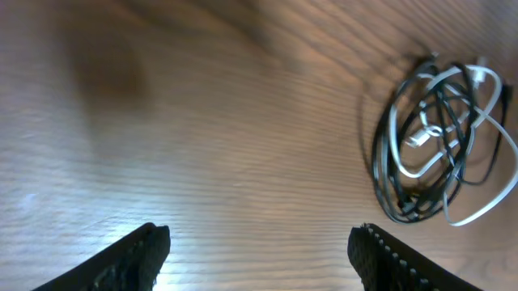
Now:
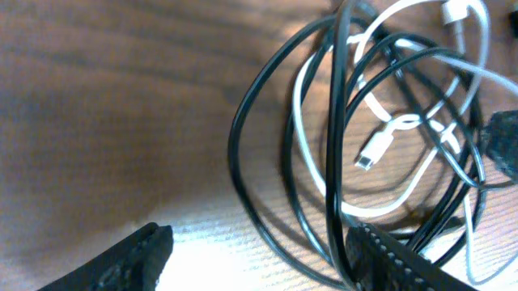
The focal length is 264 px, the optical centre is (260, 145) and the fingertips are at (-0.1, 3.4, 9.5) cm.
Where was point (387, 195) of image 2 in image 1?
[412, 170]
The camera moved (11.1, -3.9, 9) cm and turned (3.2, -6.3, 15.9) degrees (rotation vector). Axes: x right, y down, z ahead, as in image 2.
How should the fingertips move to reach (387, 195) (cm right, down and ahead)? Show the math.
In image 1: (412, 170)
Lens distortion: small
With the camera's turn undone = (412, 170) rotated by (-3.2, 6.3, -15.9) degrees = (457, 137)
Disparity in x = 457 − 387 = 70 px
Pixels from centre = 457 − 260 = 197 px
Depth = (focal length × move right − pixels from centre × move ahead) ÷ disparity = (264 × 11.1 − 197 × 9) ÷ 70 = (2930.4 − 1773) ÷ 70 = 1157.4 ÷ 70 = 16.5 cm
Right of the camera = (x − centre x) × depth ÷ focal length = (387 − 260) × 16.5 ÷ 264 = 7.9 cm
Down from the camera = (y − centre y) × depth ÷ focal length = (195 − 145) × 16.5 ÷ 264 = 3.1 cm
From the fingertips = (right, down, depth) − fingertips = (7.9, 3.1, 16.5) − (-0.1, 3.4, 9.5) = (8.0, -0.3, 7.0) cm
Is that point where the fingertips would close? no
